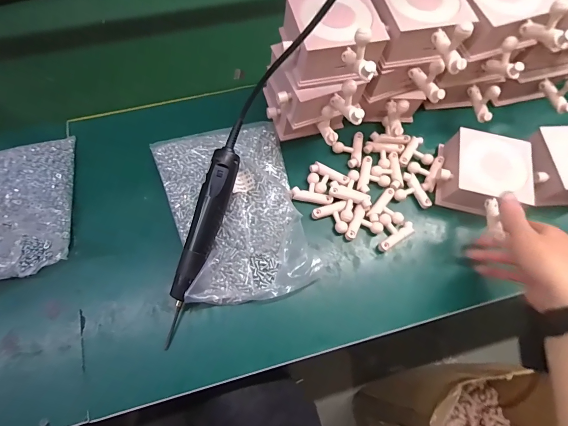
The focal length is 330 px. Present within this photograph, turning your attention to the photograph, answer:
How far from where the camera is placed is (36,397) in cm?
37.5

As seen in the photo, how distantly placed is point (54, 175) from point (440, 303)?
578mm

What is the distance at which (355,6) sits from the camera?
1.297ft

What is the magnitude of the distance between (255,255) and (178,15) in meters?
0.542

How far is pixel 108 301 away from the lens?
0.419 m

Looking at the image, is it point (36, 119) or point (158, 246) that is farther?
point (36, 119)

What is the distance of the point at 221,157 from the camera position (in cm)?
40.9

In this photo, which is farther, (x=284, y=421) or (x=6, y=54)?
(x=6, y=54)

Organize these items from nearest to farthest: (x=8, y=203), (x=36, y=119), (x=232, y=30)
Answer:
(x=8, y=203)
(x=36, y=119)
(x=232, y=30)

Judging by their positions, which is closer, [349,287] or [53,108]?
[349,287]

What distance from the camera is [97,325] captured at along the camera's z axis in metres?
0.407

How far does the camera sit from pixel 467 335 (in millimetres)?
1123

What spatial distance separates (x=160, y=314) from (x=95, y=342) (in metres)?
0.086

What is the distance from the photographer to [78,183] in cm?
46.1

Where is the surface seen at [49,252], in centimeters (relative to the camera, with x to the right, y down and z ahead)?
(-31.6, 5.3, 41.5)

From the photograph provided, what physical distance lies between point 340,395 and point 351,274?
2.534 ft

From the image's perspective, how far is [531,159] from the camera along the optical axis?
1.640 feet

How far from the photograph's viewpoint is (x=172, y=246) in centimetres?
44.4

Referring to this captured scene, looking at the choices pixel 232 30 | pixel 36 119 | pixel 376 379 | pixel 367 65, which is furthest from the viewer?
pixel 376 379

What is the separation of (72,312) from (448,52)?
1.866 ft

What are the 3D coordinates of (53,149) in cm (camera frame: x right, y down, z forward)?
(-33.7, -9.3, 45.1)

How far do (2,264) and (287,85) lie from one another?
443 mm

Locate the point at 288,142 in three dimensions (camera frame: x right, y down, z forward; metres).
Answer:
(0.006, -0.113, 0.528)
